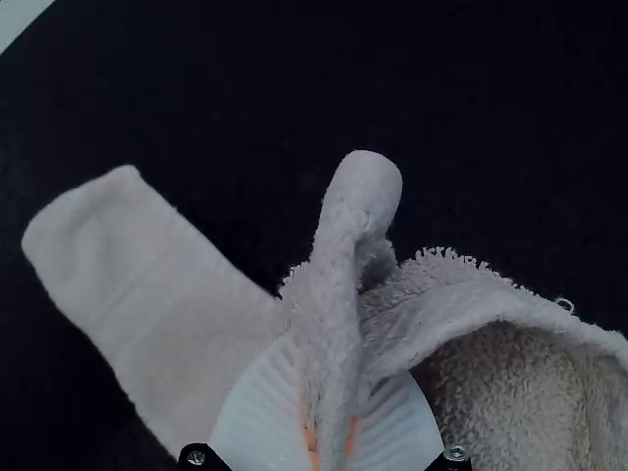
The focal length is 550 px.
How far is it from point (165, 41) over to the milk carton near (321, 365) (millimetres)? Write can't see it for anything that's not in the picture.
can't see it
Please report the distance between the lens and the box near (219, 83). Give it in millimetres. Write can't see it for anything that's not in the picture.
can't see it
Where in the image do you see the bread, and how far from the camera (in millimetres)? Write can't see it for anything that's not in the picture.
can't see it
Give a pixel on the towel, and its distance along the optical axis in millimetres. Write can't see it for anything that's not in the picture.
(167, 303), 265mm
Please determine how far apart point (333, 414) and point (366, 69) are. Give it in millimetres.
268
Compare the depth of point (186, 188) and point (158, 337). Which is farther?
point (186, 188)
